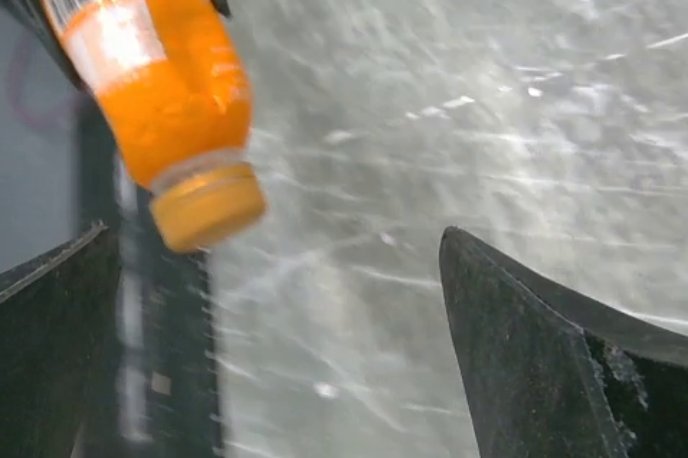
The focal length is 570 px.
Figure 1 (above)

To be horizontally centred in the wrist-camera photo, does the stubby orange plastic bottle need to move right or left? Right.
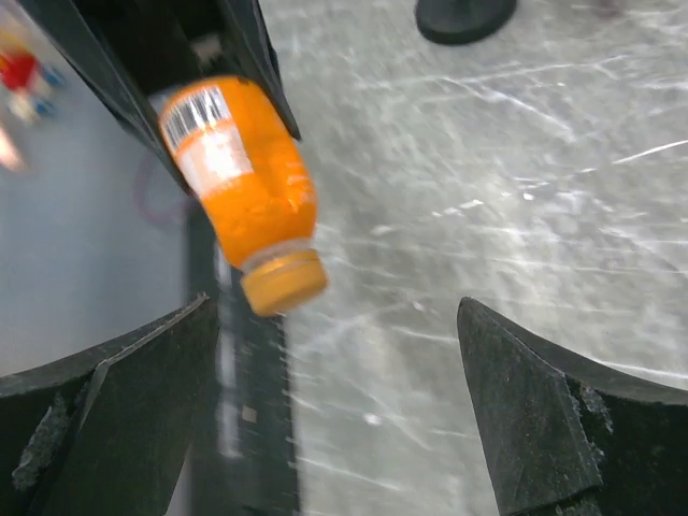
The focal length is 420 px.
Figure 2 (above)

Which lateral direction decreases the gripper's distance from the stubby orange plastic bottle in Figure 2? Left.
